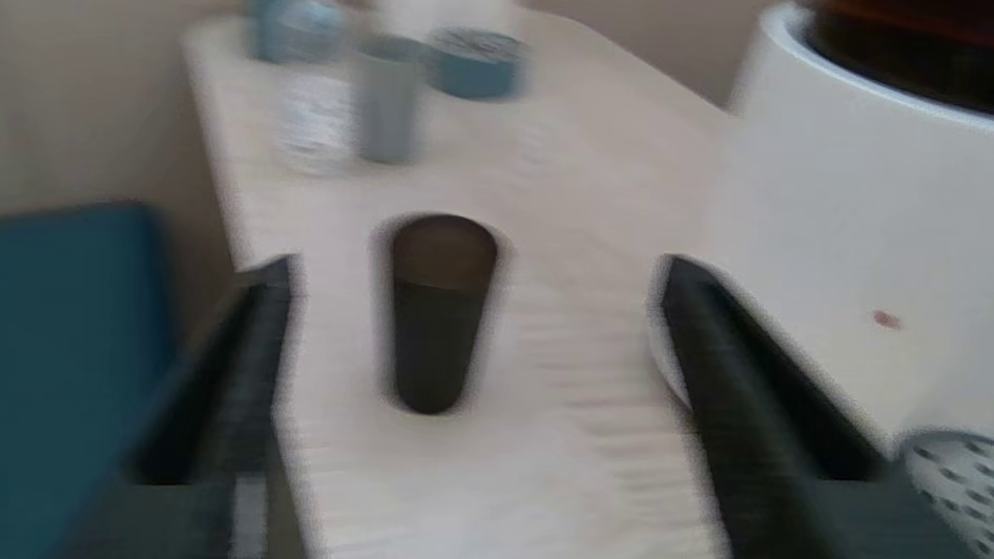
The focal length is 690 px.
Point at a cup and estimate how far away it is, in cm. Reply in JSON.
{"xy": [438, 312], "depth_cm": 39.8}
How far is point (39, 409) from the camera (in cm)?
79.8
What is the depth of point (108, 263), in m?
1.022
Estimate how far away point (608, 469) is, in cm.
42.6
